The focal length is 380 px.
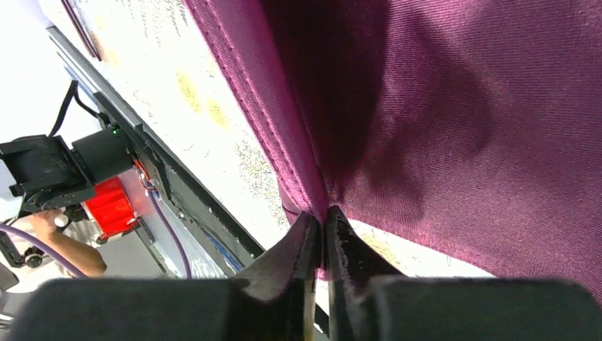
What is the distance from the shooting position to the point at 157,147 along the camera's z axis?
46.3 cm

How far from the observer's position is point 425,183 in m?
0.136

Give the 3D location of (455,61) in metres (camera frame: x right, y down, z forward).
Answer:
(0.044, -0.031, 0.104)

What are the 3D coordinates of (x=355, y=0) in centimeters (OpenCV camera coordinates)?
(1.8, -5.7, 12.4)

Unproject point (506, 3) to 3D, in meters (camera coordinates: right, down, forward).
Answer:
(0.050, -0.040, 0.086)

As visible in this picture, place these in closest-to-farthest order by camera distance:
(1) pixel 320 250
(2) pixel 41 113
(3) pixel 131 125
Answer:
(1) pixel 320 250 → (3) pixel 131 125 → (2) pixel 41 113

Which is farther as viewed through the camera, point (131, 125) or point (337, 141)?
point (131, 125)

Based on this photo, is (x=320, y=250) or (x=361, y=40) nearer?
(x=320, y=250)

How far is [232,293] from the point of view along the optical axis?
33 millimetres

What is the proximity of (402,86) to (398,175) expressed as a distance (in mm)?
36

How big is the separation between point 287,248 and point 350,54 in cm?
7.8

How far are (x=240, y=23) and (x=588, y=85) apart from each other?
9.9cm

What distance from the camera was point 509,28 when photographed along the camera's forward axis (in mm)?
88

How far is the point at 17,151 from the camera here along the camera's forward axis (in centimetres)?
44.9

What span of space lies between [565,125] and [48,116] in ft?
2.811

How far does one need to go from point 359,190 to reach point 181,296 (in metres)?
0.133

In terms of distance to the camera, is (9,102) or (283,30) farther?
(9,102)

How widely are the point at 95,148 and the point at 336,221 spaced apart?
1.519ft

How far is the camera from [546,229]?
0.350 feet

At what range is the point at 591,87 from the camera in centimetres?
8.2

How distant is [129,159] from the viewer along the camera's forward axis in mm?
517

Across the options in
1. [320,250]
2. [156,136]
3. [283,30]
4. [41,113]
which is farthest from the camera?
[41,113]

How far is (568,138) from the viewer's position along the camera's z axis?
0.091 meters
